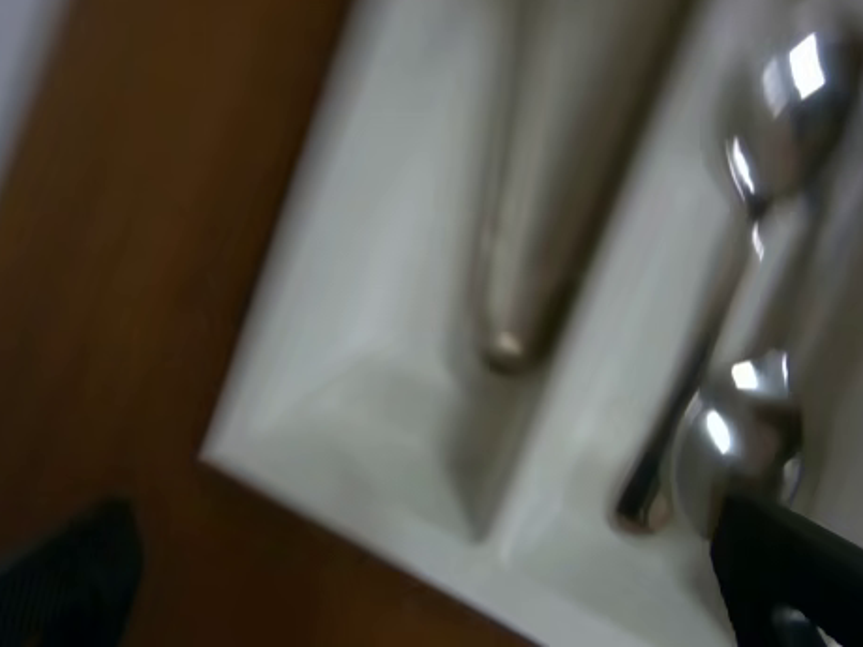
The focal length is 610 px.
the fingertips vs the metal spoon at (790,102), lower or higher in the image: Lower.
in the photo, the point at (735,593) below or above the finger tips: Below.
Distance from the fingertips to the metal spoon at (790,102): 20.7 centimeters.
